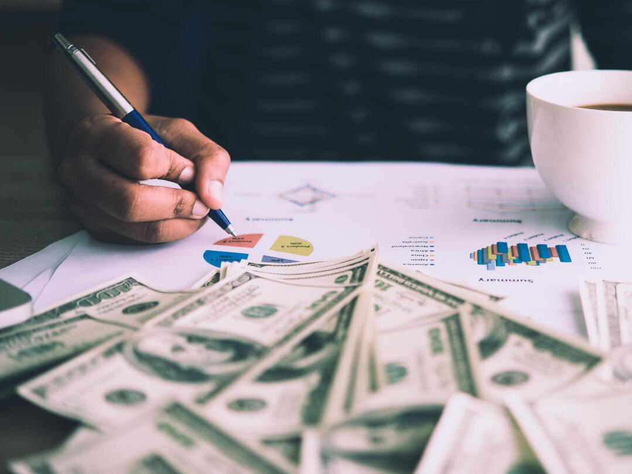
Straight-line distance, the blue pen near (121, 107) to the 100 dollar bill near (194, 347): seventeen centimetres.
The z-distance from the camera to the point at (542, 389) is thirty-three centimetres.
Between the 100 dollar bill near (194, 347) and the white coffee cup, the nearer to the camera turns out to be the 100 dollar bill.
